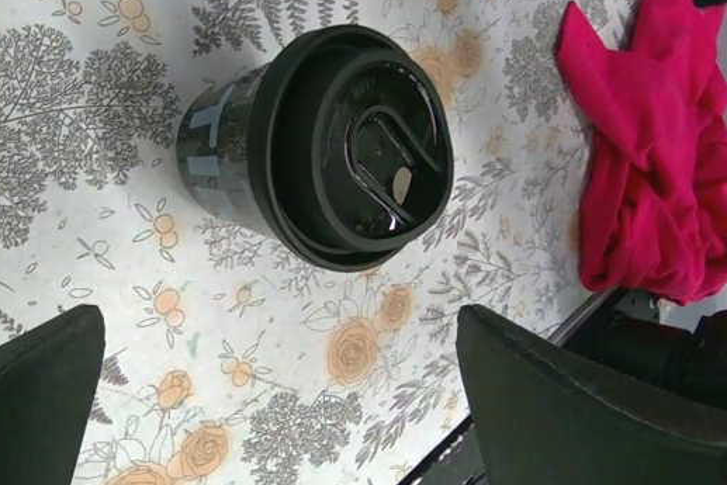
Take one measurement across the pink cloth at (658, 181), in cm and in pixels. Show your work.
Real size ≈ 25.9 cm
Edges: (640, 4), (671, 299)
Size in pixels = √((671 − 640)² + (299 − 4)²) = 297 px
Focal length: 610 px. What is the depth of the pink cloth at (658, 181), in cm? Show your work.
Depth = focal length × real size ÷ size in pixels = 610 × 25.9 ÷ 297 = 53.2 cm
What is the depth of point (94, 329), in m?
0.144
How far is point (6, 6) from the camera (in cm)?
23.3
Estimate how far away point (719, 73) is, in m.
0.595
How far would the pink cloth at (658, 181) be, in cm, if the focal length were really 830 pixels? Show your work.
Depth = focal length × real size ÷ size in pixels = 830 × 25.9 ÷ 297 = 72.4 cm
